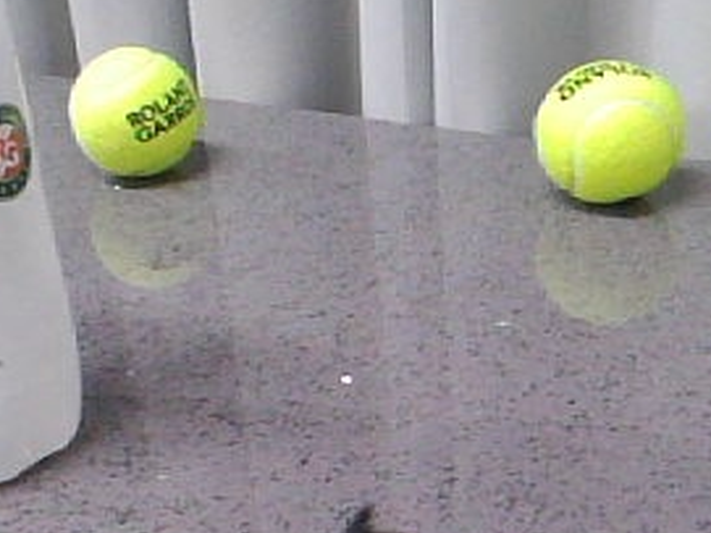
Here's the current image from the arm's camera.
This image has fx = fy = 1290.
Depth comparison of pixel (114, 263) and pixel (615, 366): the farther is pixel (114, 263).
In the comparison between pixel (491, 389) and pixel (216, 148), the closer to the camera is pixel (491, 389).
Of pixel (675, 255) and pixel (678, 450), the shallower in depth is pixel (678, 450).
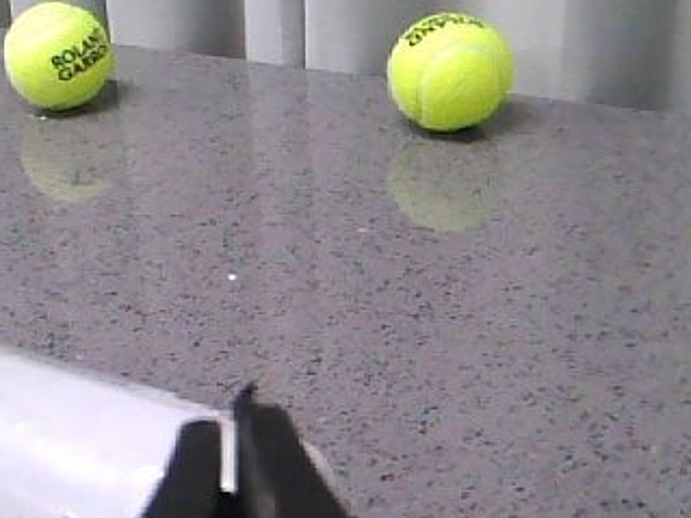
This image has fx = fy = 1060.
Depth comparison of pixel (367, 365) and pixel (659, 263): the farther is pixel (659, 263).
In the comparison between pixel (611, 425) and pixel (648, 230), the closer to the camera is pixel (611, 425).
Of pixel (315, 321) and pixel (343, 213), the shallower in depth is pixel (315, 321).
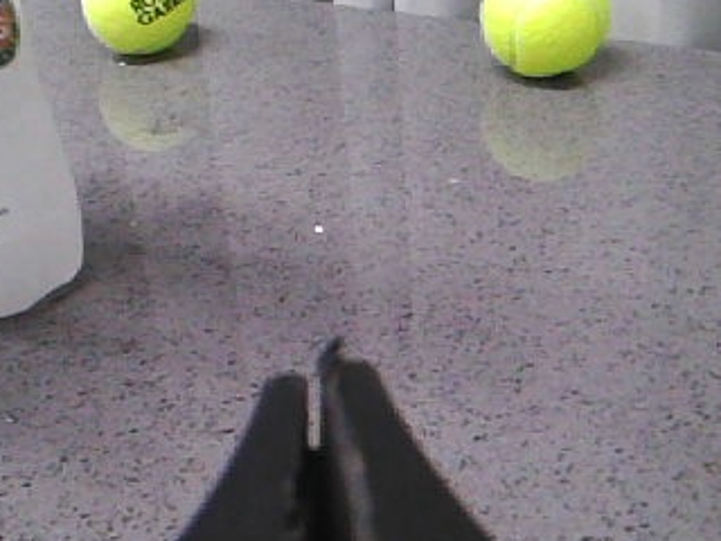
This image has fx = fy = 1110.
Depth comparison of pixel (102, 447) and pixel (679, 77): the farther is pixel (679, 77).
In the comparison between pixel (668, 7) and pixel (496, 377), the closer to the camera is pixel (496, 377).
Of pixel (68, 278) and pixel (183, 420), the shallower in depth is pixel (183, 420).
